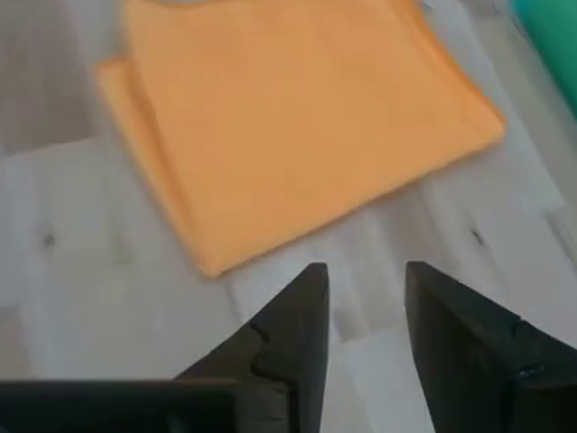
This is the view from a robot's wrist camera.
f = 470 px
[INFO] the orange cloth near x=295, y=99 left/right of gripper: left
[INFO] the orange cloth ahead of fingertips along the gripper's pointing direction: 18 cm
